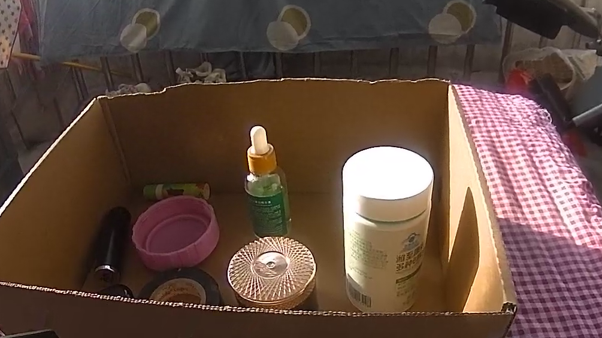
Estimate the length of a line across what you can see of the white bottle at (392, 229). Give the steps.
Physical size ≈ 4.6 cm
Edges: (343, 229), (427, 229)
Size in pixels = 427 − 343 = 84 px
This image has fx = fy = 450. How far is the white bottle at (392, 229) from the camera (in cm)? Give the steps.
Depth = focal length × physical size / size in pixels = 450 × 4.6 / 84 = 24.6 cm
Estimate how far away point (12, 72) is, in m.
1.285
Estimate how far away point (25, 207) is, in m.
0.242
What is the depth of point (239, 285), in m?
0.258
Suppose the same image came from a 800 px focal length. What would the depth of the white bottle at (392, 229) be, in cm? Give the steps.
Depth = focal length × physical size / size in pixels = 800 × 4.6 / 84 = 43.8 cm
